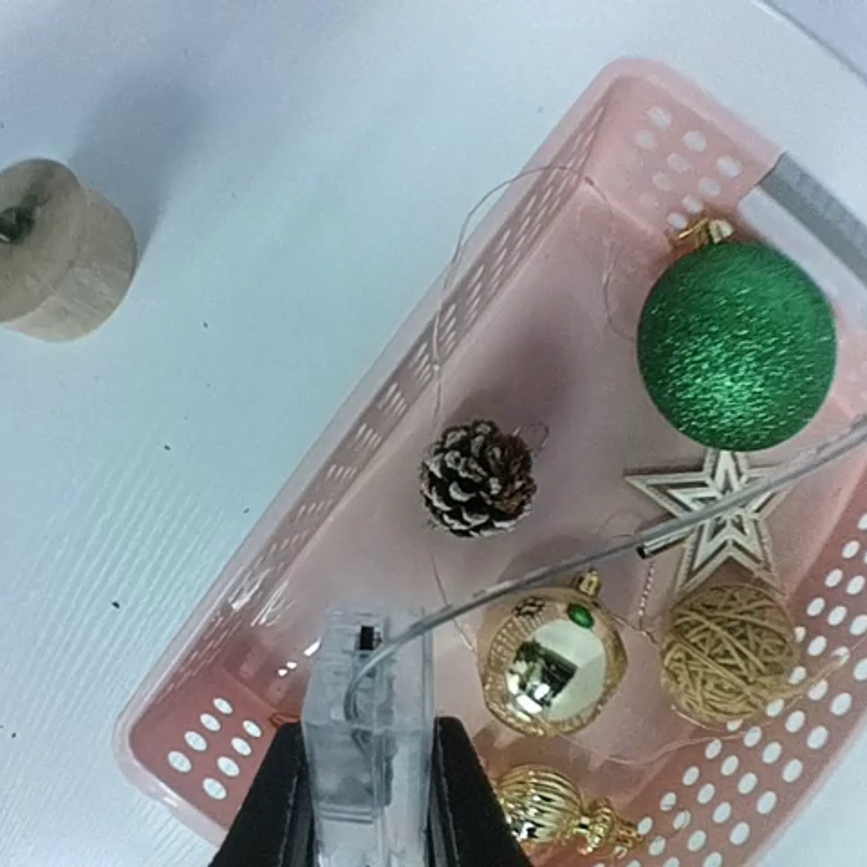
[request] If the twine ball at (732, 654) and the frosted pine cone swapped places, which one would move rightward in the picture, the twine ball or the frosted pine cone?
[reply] The frosted pine cone
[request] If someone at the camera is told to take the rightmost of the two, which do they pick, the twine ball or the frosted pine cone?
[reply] The twine ball
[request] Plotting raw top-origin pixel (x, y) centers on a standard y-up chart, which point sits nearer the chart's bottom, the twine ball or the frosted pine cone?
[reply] The frosted pine cone
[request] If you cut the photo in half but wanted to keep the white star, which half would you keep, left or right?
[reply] Right
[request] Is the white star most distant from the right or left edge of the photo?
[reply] Left
